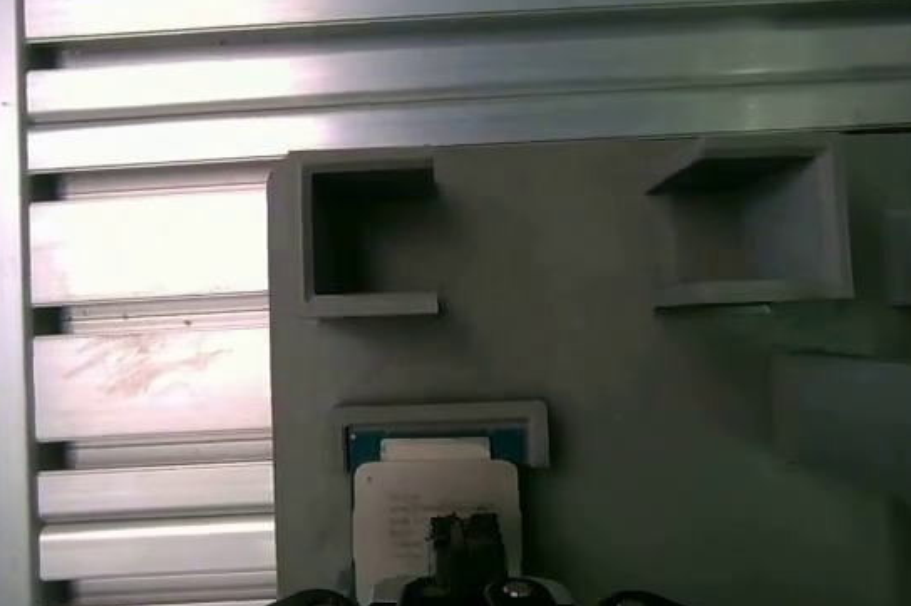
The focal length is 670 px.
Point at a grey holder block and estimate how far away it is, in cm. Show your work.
Position in the image: (752, 208)
Edge pixels: (662, 224), (846, 213)
Apparent span = √((846 - 662)² + (224 - 213)²) = 184 px
Real span ≈ 4.8 cm
Distance = focal length × real span / apparent span = 670 × 4.8 / 184 = 17.5 cm
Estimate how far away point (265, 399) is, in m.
0.193
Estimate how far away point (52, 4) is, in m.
0.199
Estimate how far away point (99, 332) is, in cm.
19.7
